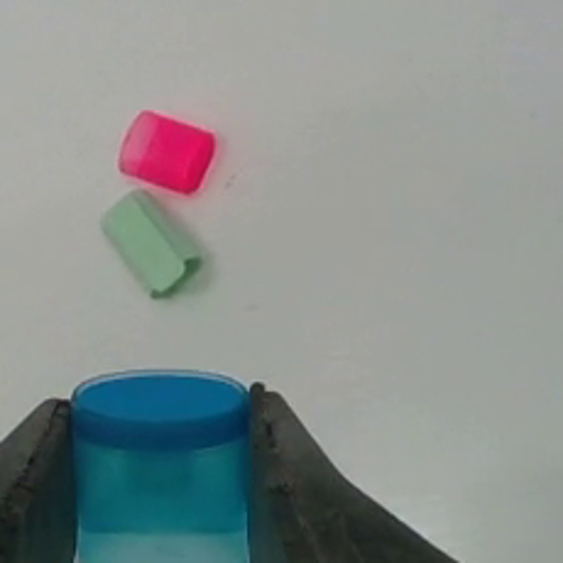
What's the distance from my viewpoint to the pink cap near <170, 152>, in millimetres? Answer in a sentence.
The pink cap near <170, 152> sits 364 mm from the camera.
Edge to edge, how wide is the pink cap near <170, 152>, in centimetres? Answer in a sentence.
To fit around the pink cap near <170, 152>, the fingers should spread 3.3 cm.
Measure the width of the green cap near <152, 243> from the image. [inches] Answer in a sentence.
The breadth of the green cap near <152, 243> is about 0.9 in.
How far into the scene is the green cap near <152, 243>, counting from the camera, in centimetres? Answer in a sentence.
Seen from the camera, the green cap near <152, 243> lies at a depth of 35.4 cm.
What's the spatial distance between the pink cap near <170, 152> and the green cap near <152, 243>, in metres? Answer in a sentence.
The direct distance between the pink cap near <170, 152> and the green cap near <152, 243> works out to 0.036 m.
